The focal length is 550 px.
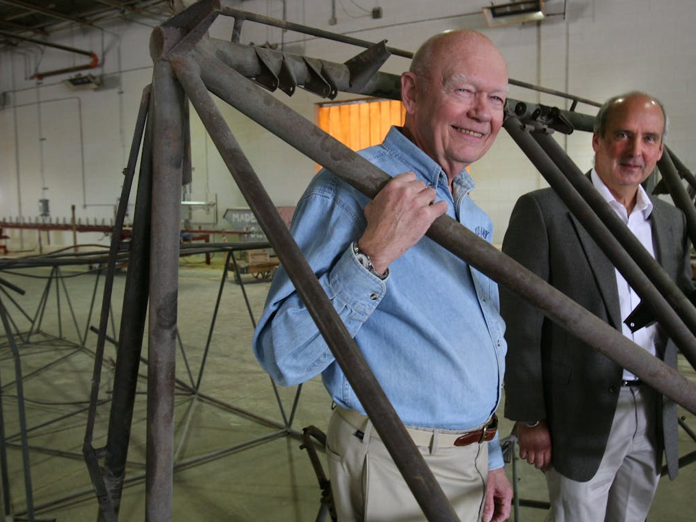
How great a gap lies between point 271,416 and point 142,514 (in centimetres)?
133

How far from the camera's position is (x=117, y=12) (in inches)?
498

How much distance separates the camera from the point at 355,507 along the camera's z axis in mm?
1233

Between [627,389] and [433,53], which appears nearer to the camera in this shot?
[433,53]

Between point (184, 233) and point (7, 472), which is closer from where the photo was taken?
point (7, 472)

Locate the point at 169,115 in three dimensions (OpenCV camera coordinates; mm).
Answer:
(-313, -255, 960)

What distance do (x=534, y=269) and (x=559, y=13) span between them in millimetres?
7977

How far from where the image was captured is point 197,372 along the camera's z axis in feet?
16.8

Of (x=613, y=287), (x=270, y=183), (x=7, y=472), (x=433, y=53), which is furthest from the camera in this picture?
(x=270, y=183)

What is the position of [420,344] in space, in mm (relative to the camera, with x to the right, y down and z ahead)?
(149, 173, 1127)

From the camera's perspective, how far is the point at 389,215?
885mm

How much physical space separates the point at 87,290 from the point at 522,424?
9.21m

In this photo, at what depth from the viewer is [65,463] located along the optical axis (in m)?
3.36

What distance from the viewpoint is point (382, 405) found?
2.68 feet

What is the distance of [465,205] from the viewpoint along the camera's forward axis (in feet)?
4.63

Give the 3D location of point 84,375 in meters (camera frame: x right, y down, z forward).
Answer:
(-2.41, 1.05, 5.02)

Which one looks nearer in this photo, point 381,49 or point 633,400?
point 381,49

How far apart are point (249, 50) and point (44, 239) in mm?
16479

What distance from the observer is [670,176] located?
76.4 inches

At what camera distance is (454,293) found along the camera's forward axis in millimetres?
1185

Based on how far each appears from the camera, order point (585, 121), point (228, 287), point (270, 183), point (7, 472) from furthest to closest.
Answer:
point (270, 183) → point (228, 287) → point (7, 472) → point (585, 121)

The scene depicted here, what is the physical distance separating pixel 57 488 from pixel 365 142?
825 cm

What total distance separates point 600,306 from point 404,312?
848mm
